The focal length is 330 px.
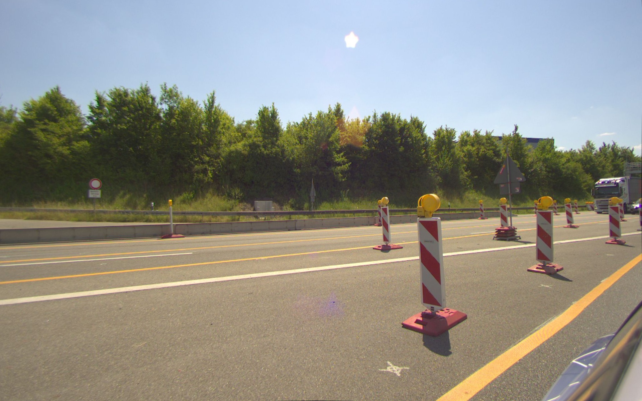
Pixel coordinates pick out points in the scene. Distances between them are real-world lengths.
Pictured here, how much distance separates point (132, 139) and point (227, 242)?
989 inches

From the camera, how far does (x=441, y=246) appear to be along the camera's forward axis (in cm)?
1014

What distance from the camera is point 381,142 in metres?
39.5

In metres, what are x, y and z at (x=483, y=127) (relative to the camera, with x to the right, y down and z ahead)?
(26.15, -10.41, 52.17)

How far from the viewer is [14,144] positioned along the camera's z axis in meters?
29.6

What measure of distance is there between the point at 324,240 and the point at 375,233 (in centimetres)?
325

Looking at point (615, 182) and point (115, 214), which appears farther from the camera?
point (615, 182)

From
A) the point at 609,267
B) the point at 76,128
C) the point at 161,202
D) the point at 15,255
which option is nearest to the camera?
the point at 609,267

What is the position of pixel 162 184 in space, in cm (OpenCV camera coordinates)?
(-1421, -110, 3064)

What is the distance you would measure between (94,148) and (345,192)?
80.3 ft

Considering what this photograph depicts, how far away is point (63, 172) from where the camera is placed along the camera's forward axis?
3032cm

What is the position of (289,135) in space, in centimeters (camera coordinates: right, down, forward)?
(-313, -674, 3782)

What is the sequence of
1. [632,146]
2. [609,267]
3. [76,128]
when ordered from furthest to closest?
1. [632,146]
2. [76,128]
3. [609,267]

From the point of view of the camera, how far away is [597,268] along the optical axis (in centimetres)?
708

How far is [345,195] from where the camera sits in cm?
3485

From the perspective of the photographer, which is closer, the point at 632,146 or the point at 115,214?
the point at 115,214

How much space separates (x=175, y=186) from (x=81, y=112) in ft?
48.4

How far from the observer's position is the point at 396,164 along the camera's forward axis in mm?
38872

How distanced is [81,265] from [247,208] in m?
21.5

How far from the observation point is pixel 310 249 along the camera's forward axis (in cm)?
991

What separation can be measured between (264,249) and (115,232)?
724 centimetres

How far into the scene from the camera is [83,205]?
78.8 ft

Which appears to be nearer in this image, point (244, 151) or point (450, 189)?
point (244, 151)
